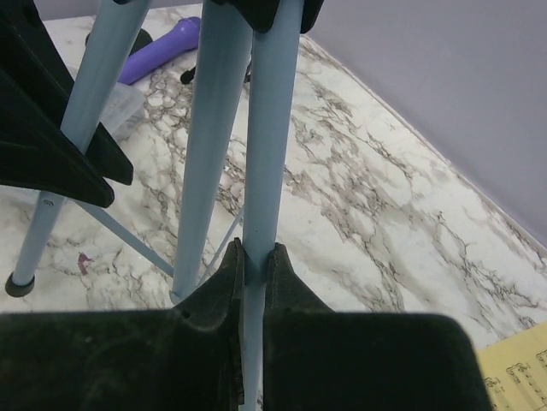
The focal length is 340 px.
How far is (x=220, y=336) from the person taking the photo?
0.063m

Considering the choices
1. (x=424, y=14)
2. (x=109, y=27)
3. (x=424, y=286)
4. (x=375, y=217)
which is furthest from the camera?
(x=424, y=14)

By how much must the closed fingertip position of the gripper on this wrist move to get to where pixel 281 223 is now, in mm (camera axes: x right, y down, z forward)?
(12, -1, 252)

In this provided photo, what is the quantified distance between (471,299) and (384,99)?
366mm

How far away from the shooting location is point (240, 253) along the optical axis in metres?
0.130

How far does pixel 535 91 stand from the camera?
39.5 centimetres

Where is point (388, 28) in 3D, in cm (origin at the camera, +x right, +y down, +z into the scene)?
(18.1, -28.8, 53.5)

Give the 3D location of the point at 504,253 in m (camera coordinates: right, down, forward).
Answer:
(0.288, 0.057, 0.417)

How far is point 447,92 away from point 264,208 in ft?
1.567

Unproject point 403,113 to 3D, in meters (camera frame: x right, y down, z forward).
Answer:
(0.216, -0.160, 0.564)

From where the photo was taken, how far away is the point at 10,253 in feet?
1.105

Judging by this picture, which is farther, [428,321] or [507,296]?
[507,296]

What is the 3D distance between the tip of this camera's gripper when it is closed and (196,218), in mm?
42

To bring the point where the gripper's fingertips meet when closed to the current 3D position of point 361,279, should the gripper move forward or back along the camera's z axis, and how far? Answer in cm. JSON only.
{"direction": "forward", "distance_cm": 22.1}

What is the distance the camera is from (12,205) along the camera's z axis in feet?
1.213

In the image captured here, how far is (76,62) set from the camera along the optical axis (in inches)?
21.14

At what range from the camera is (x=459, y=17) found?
1.436ft

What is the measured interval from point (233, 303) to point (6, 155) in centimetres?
13.3

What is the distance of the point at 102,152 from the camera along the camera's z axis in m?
0.165

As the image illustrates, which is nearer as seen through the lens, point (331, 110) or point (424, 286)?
point (424, 286)

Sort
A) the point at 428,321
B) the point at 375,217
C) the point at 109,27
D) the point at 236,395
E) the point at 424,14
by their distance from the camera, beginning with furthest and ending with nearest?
the point at 424,14 → the point at 375,217 → the point at 109,27 → the point at 236,395 → the point at 428,321

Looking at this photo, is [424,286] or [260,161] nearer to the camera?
[260,161]

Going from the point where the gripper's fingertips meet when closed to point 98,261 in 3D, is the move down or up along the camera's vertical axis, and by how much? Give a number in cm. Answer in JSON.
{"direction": "down", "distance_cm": 3.6}

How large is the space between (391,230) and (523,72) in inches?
9.69

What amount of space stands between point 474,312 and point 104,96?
399 mm

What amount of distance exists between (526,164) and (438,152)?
0.392 ft

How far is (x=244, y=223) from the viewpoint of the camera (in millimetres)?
129
